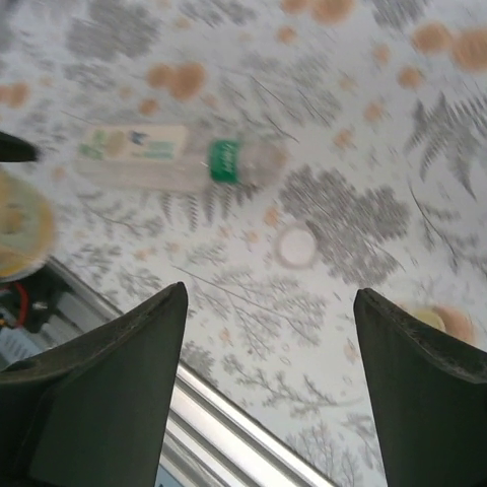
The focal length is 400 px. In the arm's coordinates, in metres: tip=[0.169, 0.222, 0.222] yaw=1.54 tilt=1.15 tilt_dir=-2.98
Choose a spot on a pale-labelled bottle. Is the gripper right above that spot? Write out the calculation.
Pale-labelled bottle: at (151, 154)
Going straight down, the gripper lands at: (365, 320)
Gap right in the image ≈ -0.175 m
Gap up in the image ≈ 0.148 m
Image right, in the arm's axes = (cos(yaw), sin(yaw)) = (cos(1.54), sin(1.54)) = (0.031, 1.000)
Image up, in the arm's axes = (-sin(yaw), cos(yaw)) = (-1.000, 0.031)
Move = gap right × image right + gap up × image up = -0.175 × (0.031, 1.000) + 0.148 × (-1.000, 0.031) = (-0.153, -0.170) m
Target = tip + move = (0.169, 0.222) + (-0.153, -0.170) = (0.016, 0.052) m
Distance to move = √((-0.153)² + (-0.170)²) = 0.229 m
Lined up (within 0.02 m)? 0.229 ≥ 0.02, so no
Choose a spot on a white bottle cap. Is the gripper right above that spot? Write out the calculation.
White bottle cap: at (296, 246)
Going straight down, the gripper lands at: (365, 320)
Gap right in the image ≈ -0.058 m
Gap up in the image ≈ 0.067 m
Image right, in the arm's axes = (cos(yaw), sin(yaw)) = (cos(1.54), sin(1.54)) = (0.031, 1.000)
Image up, in the arm's axes = (-sin(yaw), cos(yaw)) = (-1.000, 0.031)
Move = gap right × image right + gap up × image up = -0.058 × (0.031, 1.000) + 0.067 × (-1.000, 0.031) = (-0.069, -0.056) m
Target = tip + move = (0.169, 0.222) + (-0.069, -0.056) = (0.100, 0.166) m
Distance to move = √((-0.069)² + (-0.056)²) = 0.089 m
Lined up (within 0.02 m)? 0.089 ≥ 0.02, so no
